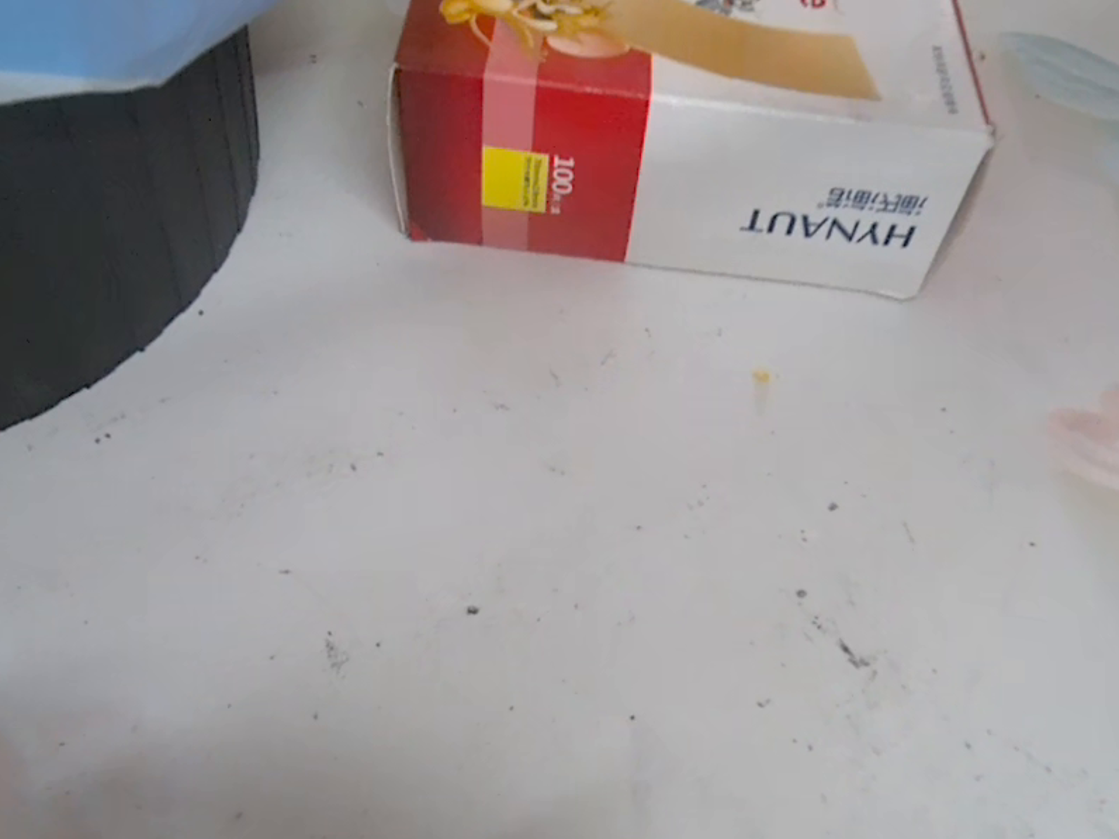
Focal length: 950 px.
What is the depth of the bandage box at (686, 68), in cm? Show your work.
Physical size: about 13.0 cm
Edge pixels: (402, 33), (982, 105)
Size in the image = sqrt((982 - 402)^2 + (105 - 33)^2) = 584 px
Distance = focal length * physical size / size in the image = 950 * 13.0 / 584 = 21.1 cm
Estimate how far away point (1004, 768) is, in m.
0.177
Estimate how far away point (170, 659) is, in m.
0.175
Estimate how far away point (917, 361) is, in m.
0.230
